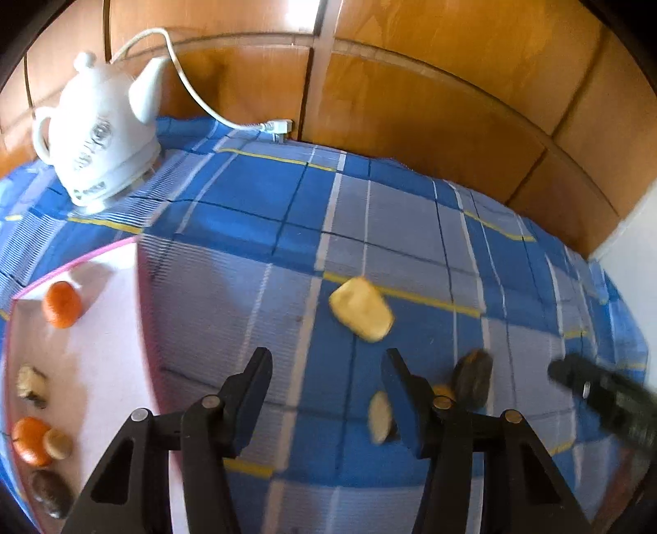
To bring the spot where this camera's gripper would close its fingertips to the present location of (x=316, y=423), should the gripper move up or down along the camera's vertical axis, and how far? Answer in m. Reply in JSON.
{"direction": "down", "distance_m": 0.055}

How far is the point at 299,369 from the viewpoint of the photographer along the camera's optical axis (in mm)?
167

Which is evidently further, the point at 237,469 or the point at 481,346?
the point at 481,346

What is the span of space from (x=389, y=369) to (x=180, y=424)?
0.280 feet

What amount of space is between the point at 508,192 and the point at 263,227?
421 millimetres

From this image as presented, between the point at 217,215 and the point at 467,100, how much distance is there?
13.96 inches

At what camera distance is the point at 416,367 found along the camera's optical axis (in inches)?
7.23

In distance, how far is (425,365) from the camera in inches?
7.32

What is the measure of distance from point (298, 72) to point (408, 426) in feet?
1.251

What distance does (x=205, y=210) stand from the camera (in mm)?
217

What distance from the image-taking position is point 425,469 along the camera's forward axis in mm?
140

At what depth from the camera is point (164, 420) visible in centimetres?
6.5

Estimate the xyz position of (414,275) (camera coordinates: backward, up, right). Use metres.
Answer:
(-0.229, 0.010, 0.083)

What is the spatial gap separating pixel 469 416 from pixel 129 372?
19.8cm

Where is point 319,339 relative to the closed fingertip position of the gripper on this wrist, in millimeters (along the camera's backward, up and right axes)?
(-50, -4, -5)

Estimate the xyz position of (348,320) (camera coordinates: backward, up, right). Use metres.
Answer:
(-0.179, -0.024, 0.015)

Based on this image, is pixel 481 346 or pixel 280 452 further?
pixel 481 346

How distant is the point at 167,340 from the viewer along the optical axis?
15.3 cm

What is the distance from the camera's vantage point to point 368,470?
0.136 metres

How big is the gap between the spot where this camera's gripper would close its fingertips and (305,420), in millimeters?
57

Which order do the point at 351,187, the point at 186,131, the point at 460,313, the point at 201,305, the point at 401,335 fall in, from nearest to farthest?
1. the point at 201,305
2. the point at 401,335
3. the point at 460,313
4. the point at 351,187
5. the point at 186,131

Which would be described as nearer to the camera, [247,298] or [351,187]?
[247,298]

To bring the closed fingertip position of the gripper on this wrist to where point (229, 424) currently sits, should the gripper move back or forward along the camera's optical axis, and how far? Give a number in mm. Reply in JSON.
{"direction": "back", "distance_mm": 65}

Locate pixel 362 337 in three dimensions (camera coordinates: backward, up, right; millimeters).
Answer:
(-187, -38, 27)

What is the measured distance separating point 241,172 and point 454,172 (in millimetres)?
324

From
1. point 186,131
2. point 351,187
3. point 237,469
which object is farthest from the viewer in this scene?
point 186,131

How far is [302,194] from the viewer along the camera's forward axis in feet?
0.837
